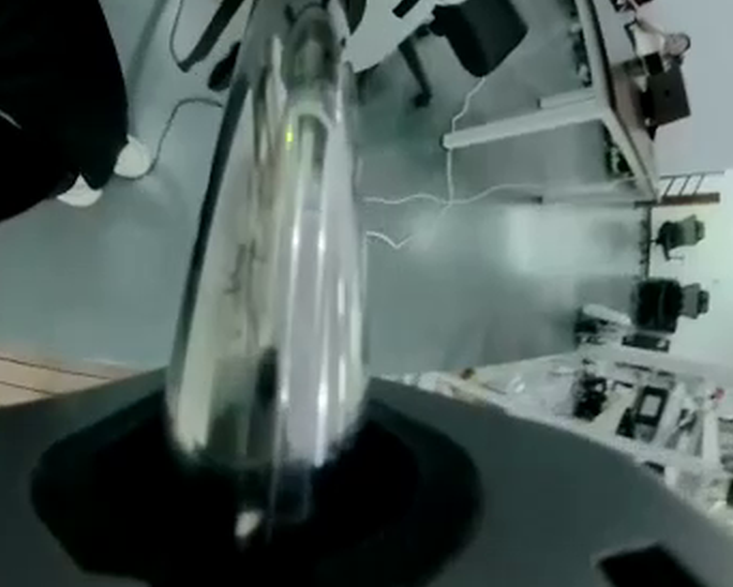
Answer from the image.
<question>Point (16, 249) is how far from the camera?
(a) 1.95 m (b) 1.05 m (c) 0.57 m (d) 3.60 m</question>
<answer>c</answer>
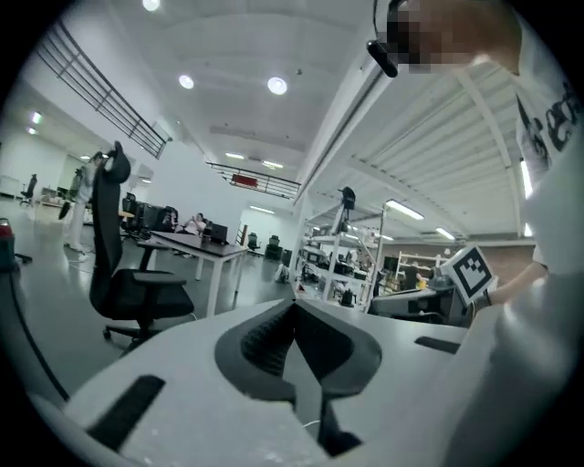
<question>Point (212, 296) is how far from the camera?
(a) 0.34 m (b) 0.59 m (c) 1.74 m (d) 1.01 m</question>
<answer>d</answer>
